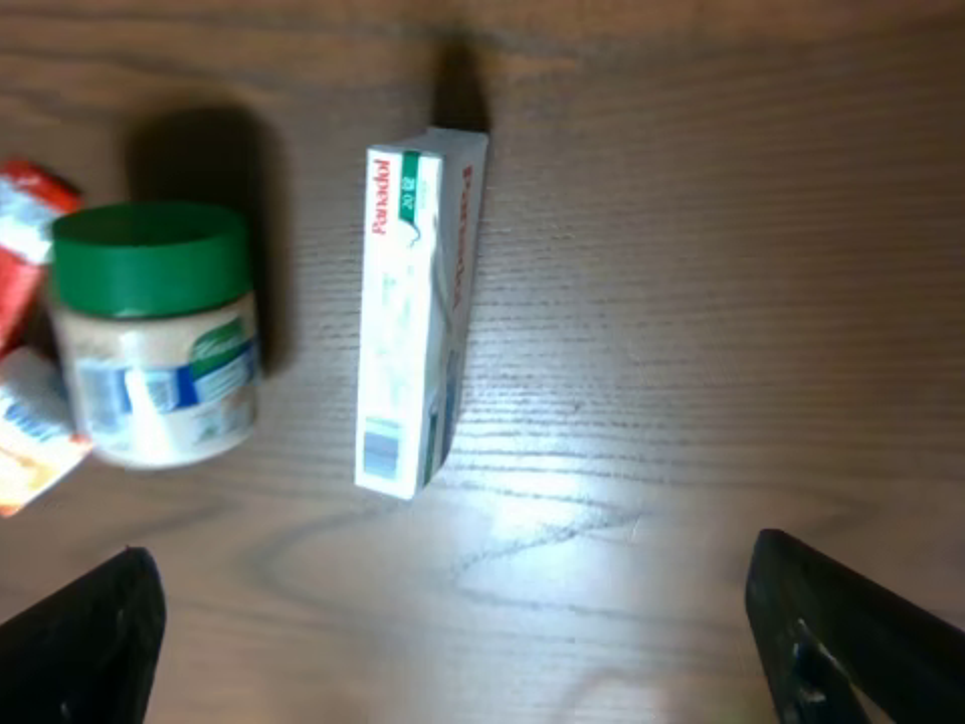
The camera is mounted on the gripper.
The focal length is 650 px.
<question>In the picture, does the path from the box at (427, 171) to the barcode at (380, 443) go down or up?</question>
<answer>down</answer>
<question>gripper needs to avoid the barcode — move left or right?</question>
<answer>right</answer>
